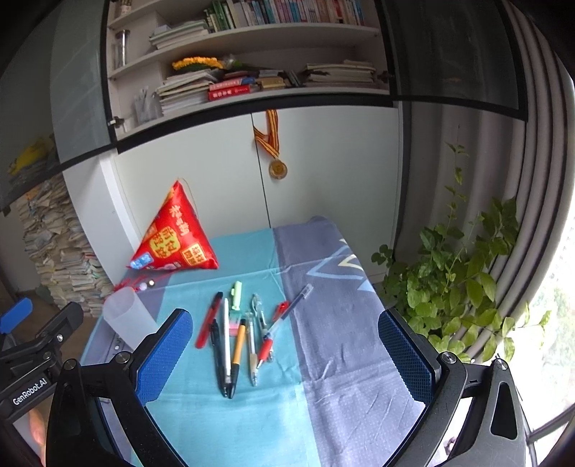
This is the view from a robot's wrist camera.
The point at (x=266, y=328) lies at roughly 13 in from the camera.
The point at (x=427, y=257) appears at a camera distance of 20 in.
The point at (x=172, y=384) is at a depth of 10 in.
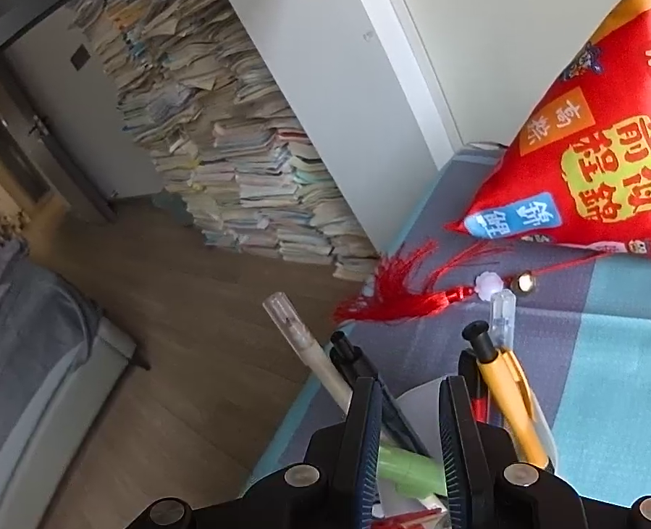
The point at (x=629, y=11) lies at roughly 7 in from the camera.
The point at (x=368, y=310) appears at a camera distance of 14 in.
The point at (x=127, y=17) is at a depth of 39 in.
